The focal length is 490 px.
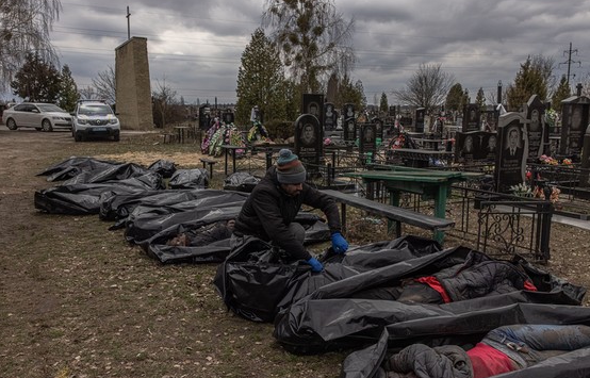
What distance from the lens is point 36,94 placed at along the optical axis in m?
43.7

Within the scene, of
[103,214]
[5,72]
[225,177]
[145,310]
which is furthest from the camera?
[5,72]

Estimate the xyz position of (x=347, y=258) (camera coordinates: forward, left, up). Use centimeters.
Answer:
(450, -48, -63)

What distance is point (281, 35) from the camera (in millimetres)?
27422

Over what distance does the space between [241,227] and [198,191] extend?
3.62 meters

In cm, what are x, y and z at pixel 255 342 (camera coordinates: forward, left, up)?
(384, 31, -119)

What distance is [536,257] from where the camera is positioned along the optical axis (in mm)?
5962

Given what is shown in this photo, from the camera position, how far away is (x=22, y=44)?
2435 centimetres

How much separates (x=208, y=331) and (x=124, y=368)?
772 mm

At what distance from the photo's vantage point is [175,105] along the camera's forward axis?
3990cm

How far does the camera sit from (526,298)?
12.1ft

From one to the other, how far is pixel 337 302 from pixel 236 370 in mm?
842

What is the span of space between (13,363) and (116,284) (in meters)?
1.65

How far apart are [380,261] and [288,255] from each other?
833 mm

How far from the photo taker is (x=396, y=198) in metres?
7.53

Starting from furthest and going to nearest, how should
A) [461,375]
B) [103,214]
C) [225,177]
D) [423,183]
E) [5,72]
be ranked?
[5,72], [225,177], [103,214], [423,183], [461,375]

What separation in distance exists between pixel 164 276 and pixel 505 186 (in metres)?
6.94

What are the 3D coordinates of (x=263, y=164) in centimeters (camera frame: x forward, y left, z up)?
(1564, 100, 79)

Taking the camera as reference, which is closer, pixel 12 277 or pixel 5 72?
pixel 12 277

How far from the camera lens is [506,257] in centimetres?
630

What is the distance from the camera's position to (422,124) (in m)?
26.4

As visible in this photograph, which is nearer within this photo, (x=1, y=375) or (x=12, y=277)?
(x=1, y=375)

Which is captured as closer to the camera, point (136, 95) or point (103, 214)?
point (103, 214)
